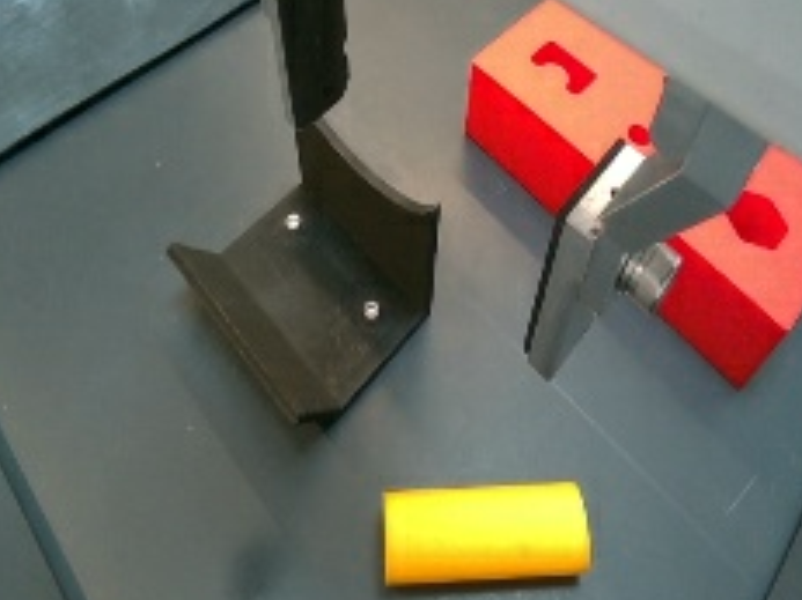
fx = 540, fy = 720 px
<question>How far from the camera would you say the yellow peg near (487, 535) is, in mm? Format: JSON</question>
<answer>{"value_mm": 261}</answer>
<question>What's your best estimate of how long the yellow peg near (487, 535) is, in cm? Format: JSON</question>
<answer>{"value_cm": 9.9}</answer>
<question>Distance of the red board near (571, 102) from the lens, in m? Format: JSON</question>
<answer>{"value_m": 0.358}</answer>
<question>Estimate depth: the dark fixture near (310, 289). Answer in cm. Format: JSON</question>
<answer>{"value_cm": 34.2}</answer>
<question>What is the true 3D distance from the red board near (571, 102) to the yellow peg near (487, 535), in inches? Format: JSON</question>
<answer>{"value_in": 8.7}</answer>
